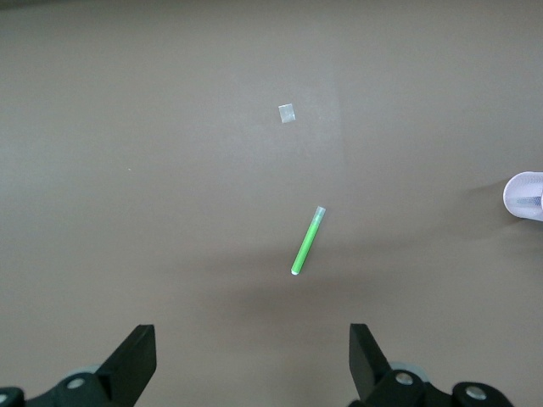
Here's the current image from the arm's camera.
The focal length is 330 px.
Please estimate how far point (x=255, y=75) lies from point (x=124, y=231).
(A) 14.7 in
(B) 20.6 in
A

From the camera, how far is point (x=506, y=281)?
(A) 23.2 in
(B) 10.6 in
A

How long would a straight line from point (x=248, y=209) to point (x=506, y=281) be?
(A) 19.1 in
(B) 40.2 in
A

From where this photo was taken, how far away is point (x=349, y=17)?
(A) 32.8 in
(B) 21.9 in
(C) 49.1 in
B

What's the distance to point (x=248, y=209) from the camera position?
(A) 10.4 in
(B) 23.5 in
(C) 15.6 in
B

What is the depth value of point (x=412, y=30)?
(A) 43.1 in
(B) 85.2 in
(C) 168.4 in
(D) 21.8 in
D

At what distance from the camera does point (x=255, y=75) appear?
(A) 22.5 in
(B) 36.2 in
A

Is point (x=447, y=135) less than 16 in from the camera?
(A) No
(B) Yes
A

